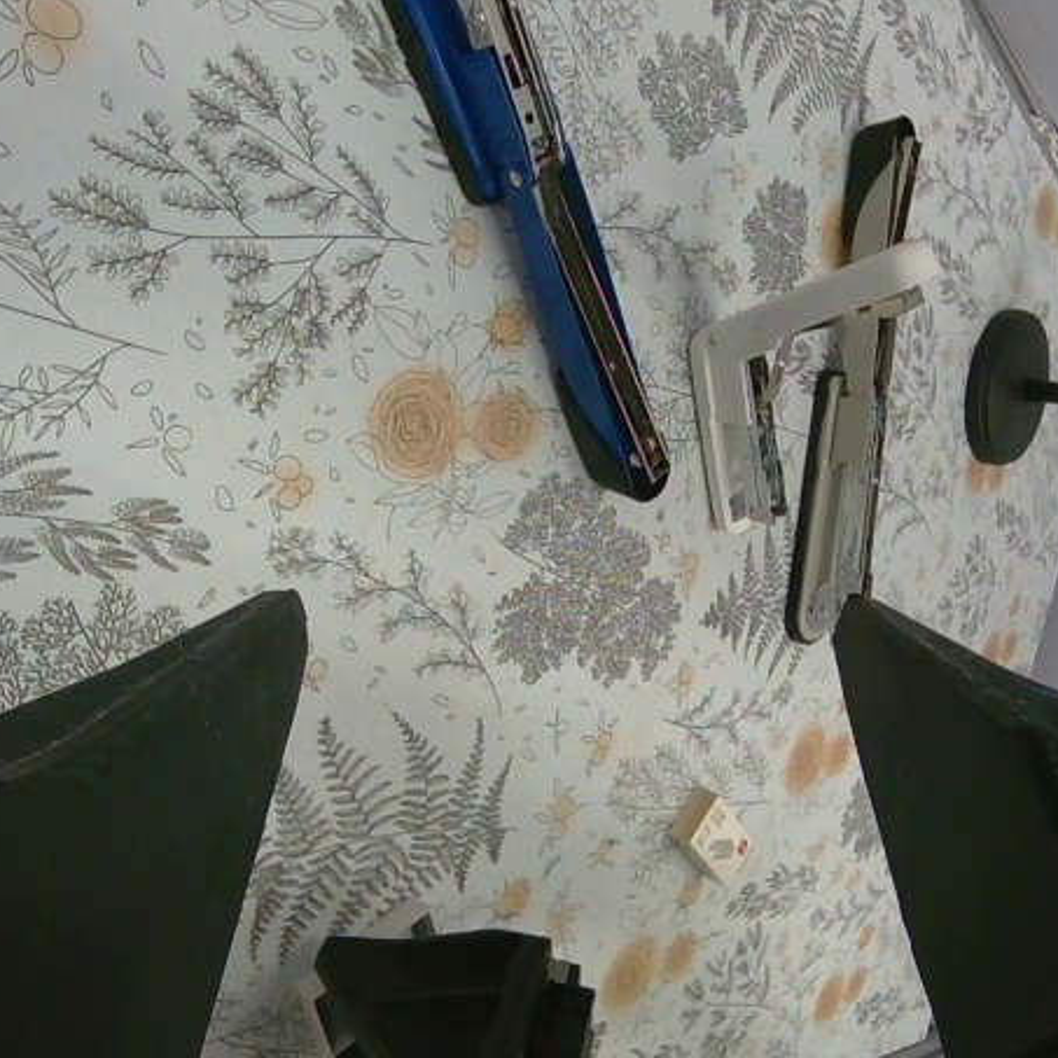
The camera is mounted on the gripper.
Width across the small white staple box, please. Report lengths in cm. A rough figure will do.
3 cm

